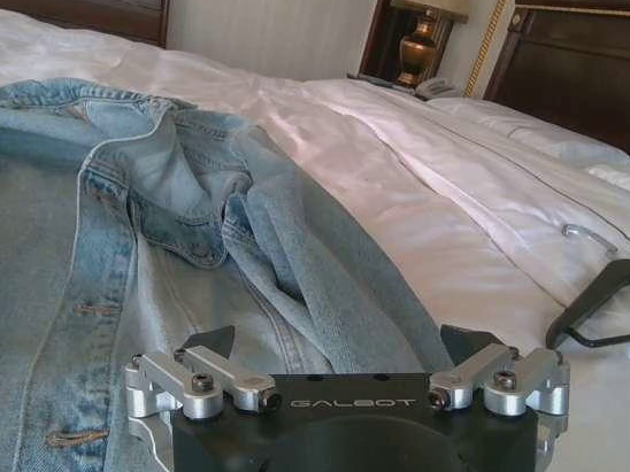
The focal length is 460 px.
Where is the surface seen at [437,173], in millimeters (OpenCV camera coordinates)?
(225, -114, 831)

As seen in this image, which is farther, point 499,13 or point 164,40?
point 164,40

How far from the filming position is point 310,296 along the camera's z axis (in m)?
0.313

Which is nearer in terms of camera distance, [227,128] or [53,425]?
[53,425]

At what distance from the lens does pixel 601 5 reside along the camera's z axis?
1688 mm

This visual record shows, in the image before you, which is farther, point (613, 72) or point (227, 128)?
point (613, 72)

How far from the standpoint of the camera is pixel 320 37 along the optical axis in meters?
3.655

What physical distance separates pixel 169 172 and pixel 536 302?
429mm

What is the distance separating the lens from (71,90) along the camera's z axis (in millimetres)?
482

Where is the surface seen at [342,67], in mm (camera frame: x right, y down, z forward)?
(229, -1433, 3816)

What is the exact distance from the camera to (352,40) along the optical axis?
147.29 inches

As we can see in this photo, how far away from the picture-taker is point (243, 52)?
11.619 ft

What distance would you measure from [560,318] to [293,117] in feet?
2.463

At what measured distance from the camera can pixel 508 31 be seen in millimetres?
2123

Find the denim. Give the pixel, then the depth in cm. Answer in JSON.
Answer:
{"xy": [116, 249], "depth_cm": 37.8}

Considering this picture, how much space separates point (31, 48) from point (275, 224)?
43.03 inches

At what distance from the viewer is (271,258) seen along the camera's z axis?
361 mm

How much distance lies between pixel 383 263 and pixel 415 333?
0.239ft
